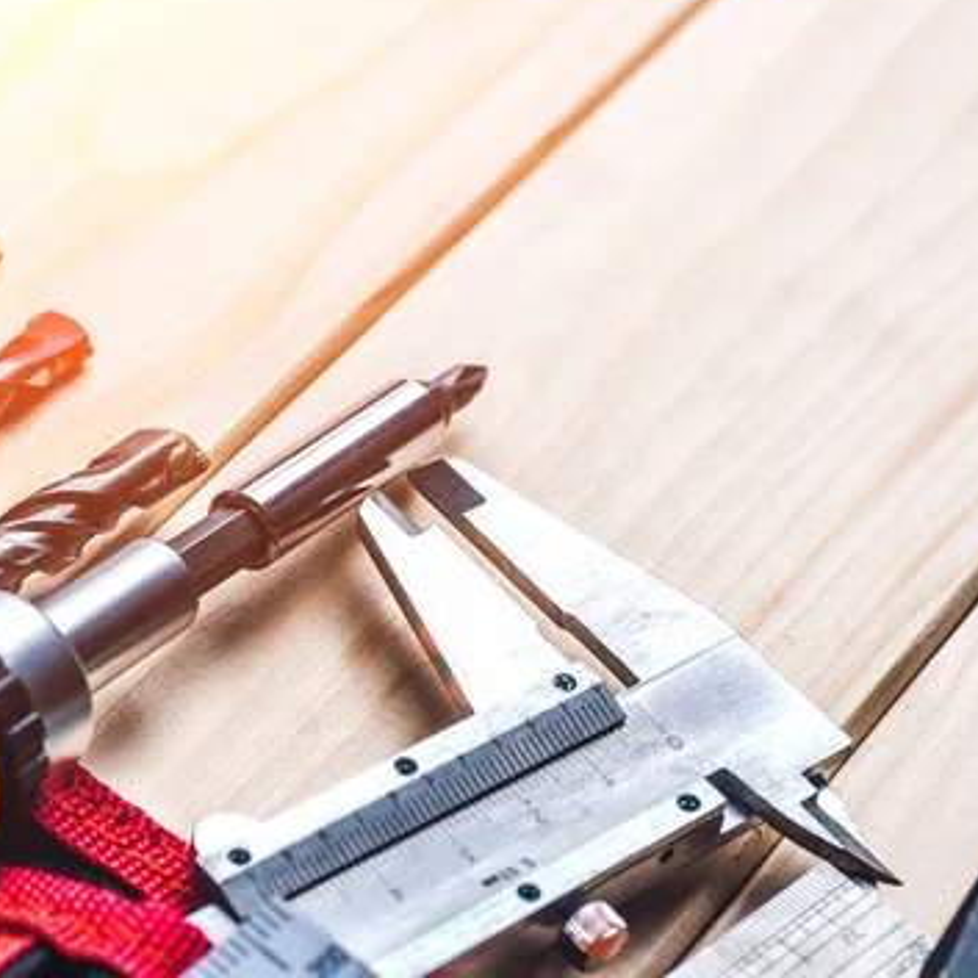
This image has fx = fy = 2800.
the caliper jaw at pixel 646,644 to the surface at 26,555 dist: 8 centimeters
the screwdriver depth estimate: 33 centimeters
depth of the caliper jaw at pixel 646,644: 38 centimeters
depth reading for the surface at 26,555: 37 centimeters
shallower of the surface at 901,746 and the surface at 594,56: the surface at 901,746
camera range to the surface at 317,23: 48 centimeters
